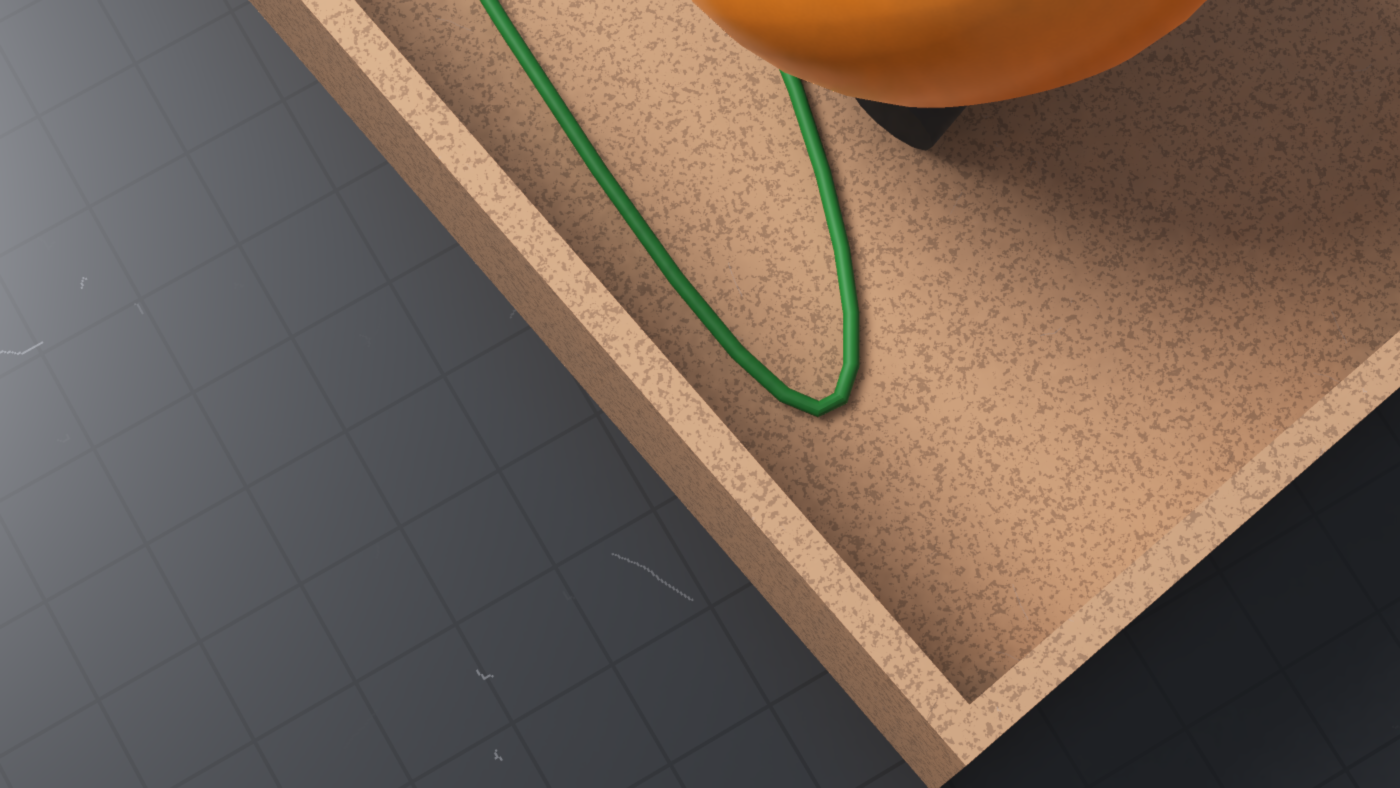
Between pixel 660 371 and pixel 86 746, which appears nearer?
pixel 660 371

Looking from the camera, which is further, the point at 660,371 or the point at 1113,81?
the point at 1113,81

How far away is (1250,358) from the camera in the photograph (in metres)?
0.603

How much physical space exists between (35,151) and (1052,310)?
24.2 centimetres

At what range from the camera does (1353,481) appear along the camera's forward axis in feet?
1.966

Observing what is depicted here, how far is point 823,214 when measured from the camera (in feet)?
2.002

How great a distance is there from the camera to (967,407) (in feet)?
1.969

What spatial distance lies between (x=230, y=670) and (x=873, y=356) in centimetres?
16.3

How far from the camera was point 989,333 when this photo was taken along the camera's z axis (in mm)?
604

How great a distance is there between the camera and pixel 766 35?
51.7cm

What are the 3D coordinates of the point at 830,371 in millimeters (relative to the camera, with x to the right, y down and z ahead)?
(30, -5, 602)

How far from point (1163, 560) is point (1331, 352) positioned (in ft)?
0.354

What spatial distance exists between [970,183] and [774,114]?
0.049m

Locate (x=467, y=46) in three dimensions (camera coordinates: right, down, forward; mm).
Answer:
(-55, -82, 619)

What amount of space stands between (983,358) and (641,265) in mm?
82

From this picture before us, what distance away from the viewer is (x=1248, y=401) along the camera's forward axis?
600mm

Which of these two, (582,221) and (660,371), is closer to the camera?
(660,371)

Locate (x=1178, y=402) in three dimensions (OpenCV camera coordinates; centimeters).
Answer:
(11.0, 0.2, 60.0)

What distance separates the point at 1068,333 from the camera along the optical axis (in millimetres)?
604

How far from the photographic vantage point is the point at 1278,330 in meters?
0.604

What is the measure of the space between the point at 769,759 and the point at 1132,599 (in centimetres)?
10.6
